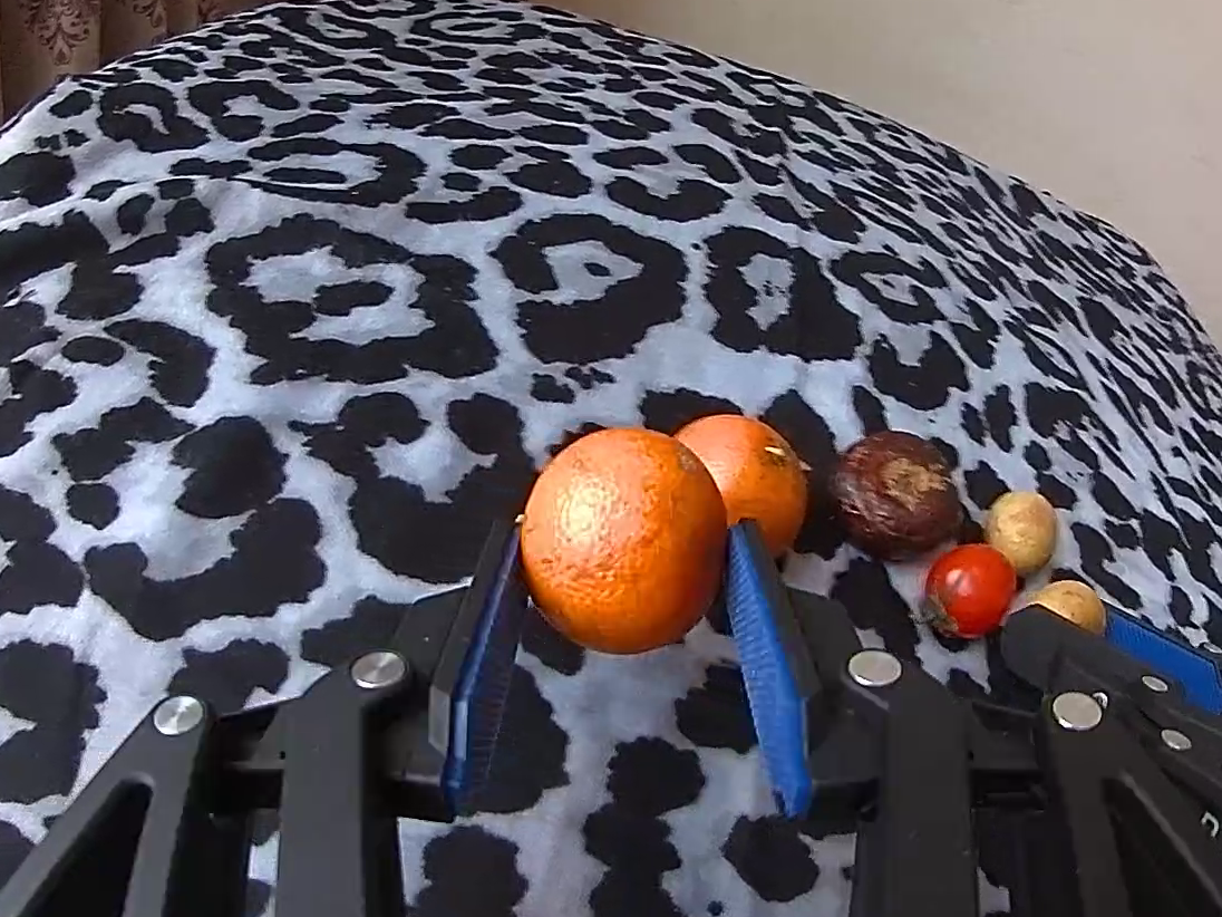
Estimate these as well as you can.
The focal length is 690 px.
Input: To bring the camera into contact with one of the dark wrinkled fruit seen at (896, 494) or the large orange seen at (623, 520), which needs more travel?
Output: The dark wrinkled fruit.
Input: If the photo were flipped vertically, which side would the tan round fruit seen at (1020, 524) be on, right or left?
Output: Right.
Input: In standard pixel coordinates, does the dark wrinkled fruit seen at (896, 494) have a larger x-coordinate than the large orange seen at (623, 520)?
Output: Yes.
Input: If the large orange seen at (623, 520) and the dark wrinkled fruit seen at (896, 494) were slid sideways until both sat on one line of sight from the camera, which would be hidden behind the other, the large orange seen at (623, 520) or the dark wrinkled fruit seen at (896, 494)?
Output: The dark wrinkled fruit.
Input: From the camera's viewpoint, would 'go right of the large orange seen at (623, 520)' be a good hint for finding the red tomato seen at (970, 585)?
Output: Yes.
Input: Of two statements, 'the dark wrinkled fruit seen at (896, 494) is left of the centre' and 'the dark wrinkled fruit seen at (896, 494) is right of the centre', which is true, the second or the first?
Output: The second.
